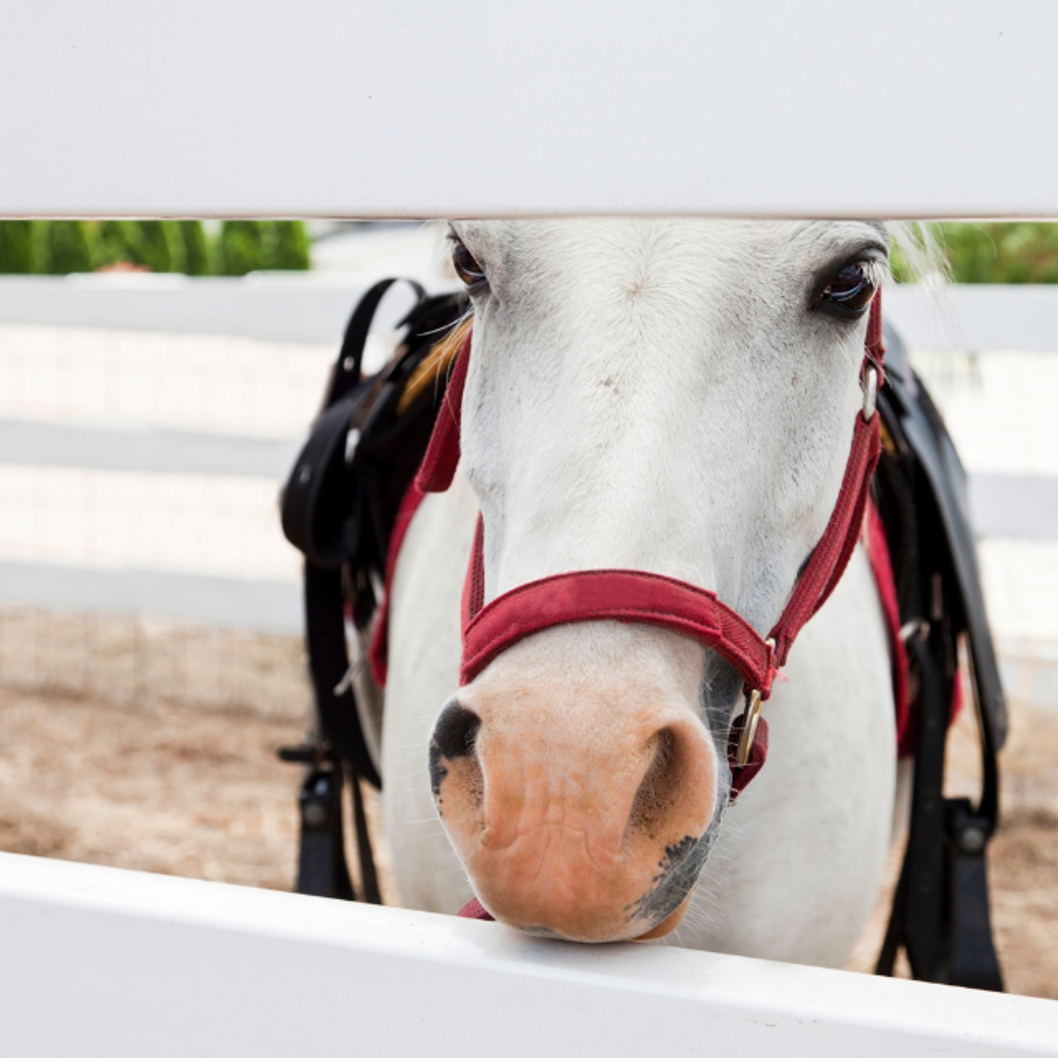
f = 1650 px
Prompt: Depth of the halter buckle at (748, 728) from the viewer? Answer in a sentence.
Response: Its depth is about 91.7 centimetres.

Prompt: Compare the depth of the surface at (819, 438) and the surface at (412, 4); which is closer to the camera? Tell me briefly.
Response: Should be the surface at (412, 4).

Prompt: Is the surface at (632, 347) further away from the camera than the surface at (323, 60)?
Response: Yep.

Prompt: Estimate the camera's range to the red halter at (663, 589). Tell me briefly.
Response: 82.9 centimetres.

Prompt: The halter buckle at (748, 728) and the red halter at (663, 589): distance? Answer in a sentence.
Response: My estimate is 13.0 centimetres.

